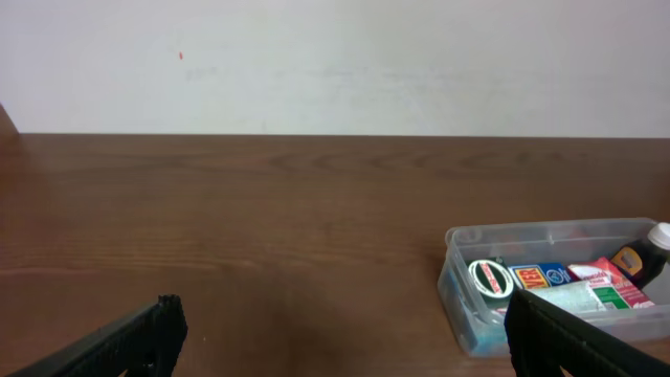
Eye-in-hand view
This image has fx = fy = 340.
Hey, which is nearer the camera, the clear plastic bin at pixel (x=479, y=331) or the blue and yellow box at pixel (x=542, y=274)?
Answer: the clear plastic bin
